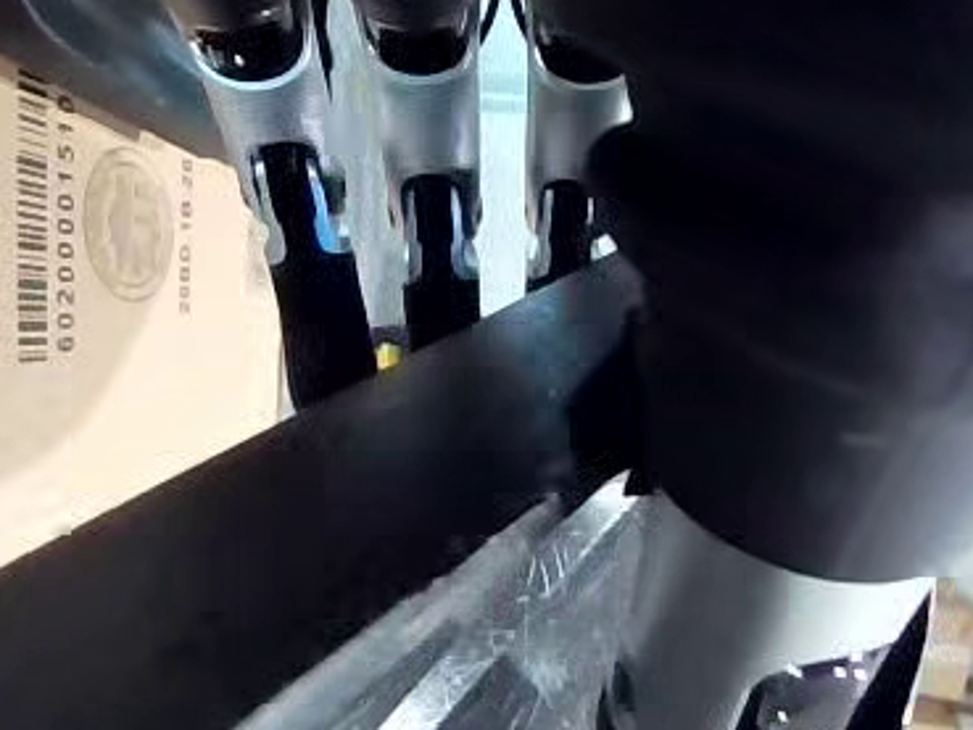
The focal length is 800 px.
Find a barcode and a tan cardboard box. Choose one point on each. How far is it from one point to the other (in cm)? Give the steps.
Barcode: at (30, 93), depth ≈ 26.7 cm
Tan cardboard box: at (6, 322), depth ≈ 26.7 cm
Difference across the image ≈ 7.6 cm
Depth difference = 26.7 − 26.7 = 0.0 cm
Total distance = √(difference across the image² + depth difference²) = √(7.6² + 0.0²) = 7.6 cm
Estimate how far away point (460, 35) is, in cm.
12.1
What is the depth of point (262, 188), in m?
0.140
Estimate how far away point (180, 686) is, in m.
0.070
